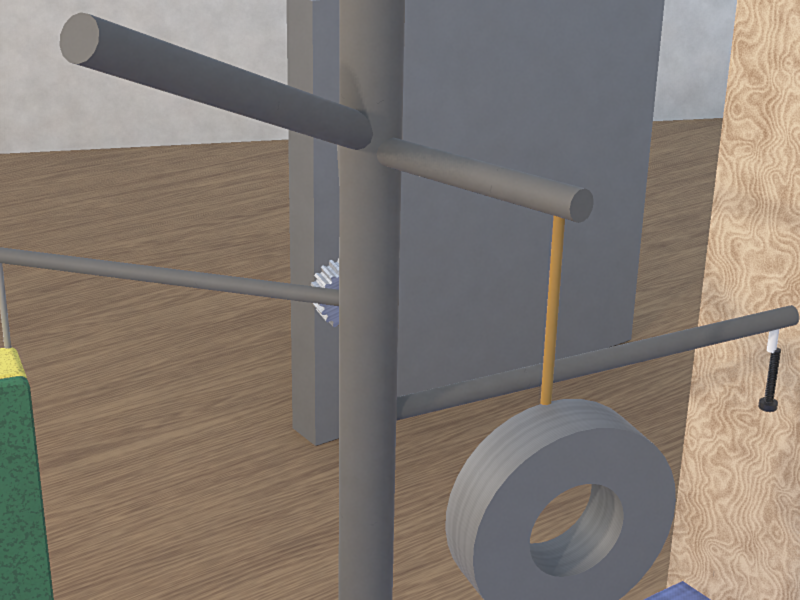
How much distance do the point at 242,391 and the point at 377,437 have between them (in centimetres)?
195.9

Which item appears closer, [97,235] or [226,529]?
[226,529]

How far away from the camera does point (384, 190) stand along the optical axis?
1.443ft

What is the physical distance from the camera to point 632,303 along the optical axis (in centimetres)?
259.5

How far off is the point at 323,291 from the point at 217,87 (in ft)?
0.398

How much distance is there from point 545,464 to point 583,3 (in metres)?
1.954

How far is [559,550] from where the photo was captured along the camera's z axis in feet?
1.394

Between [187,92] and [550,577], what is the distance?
17.9 cm

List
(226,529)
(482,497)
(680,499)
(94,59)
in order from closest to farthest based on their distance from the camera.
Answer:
(94,59), (482,497), (680,499), (226,529)

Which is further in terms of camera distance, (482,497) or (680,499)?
(680,499)

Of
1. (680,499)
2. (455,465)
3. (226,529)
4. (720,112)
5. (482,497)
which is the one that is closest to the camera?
(482,497)

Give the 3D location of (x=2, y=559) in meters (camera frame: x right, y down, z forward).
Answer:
(-0.149, 0.097, 0.511)

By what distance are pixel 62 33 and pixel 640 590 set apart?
1.697 m

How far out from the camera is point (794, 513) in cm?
74.4

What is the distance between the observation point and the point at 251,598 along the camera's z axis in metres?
1.867

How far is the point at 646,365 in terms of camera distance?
2.538m

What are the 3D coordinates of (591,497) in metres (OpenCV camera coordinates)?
(0.060, 0.062, 0.429)

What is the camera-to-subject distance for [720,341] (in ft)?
1.730

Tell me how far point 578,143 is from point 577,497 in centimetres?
62.6

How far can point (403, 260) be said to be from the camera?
7.259 feet

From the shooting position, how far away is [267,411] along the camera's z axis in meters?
2.349

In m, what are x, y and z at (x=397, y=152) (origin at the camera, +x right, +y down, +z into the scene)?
(-0.001, -0.046, 0.426)

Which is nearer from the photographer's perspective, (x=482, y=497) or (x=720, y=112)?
(x=482, y=497)
